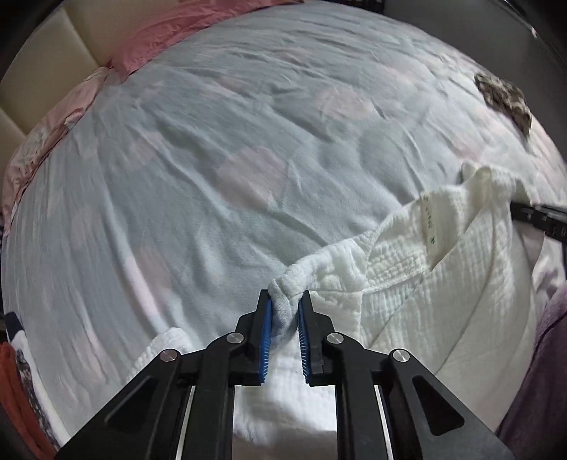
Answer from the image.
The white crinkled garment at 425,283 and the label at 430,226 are 51 mm apart.
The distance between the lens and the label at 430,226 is 158 mm.
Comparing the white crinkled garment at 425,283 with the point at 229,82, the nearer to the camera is the white crinkled garment at 425,283.
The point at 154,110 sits 267 mm from the camera.
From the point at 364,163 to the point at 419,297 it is 132 mm.
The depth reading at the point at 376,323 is 145 mm.
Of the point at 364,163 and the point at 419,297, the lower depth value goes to the point at 419,297.
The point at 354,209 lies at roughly 179 mm from the camera.
